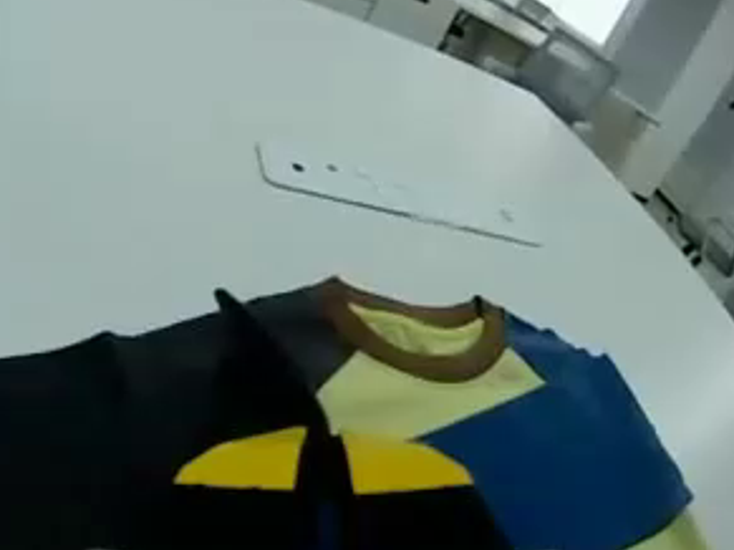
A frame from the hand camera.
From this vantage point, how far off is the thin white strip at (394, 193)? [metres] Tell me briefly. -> 0.46 m, roughly.
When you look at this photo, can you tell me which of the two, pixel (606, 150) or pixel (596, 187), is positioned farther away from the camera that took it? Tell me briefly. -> Pixel (606, 150) is further.
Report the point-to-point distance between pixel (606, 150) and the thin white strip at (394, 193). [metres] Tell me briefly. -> They're about 3.88 m apart.
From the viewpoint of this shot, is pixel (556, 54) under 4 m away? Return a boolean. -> True
